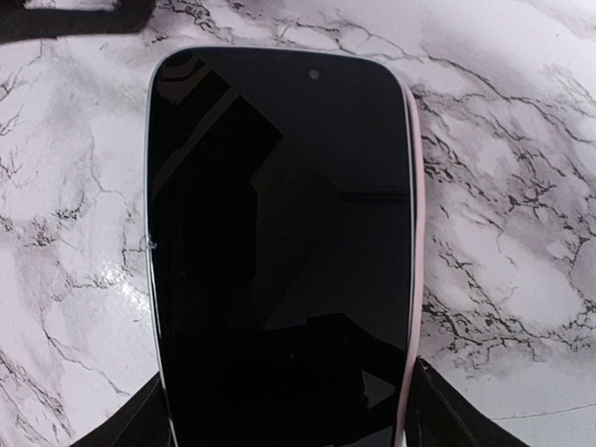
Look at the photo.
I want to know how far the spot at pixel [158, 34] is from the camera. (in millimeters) 116 mm.
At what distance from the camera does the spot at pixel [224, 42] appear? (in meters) 0.112 m.
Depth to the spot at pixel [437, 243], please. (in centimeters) 10.1 cm.
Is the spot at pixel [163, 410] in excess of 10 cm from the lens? No.
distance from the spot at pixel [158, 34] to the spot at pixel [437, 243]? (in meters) 0.140 m.
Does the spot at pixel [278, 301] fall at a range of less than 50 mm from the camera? No.
